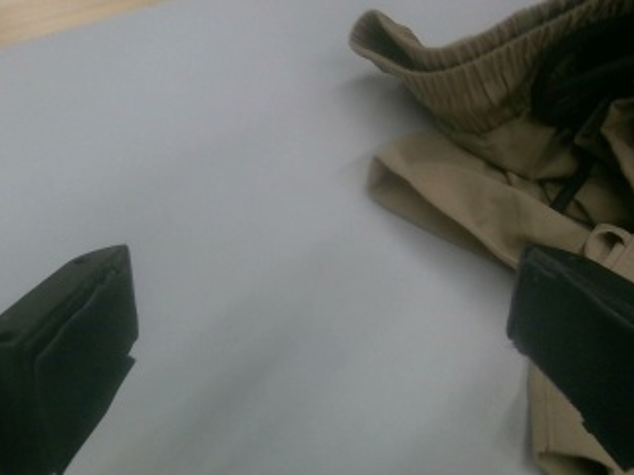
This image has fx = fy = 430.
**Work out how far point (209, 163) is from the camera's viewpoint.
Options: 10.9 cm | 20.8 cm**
20.8 cm

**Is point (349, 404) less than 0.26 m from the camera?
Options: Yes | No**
Yes

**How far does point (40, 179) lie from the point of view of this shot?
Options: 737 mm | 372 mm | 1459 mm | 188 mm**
188 mm

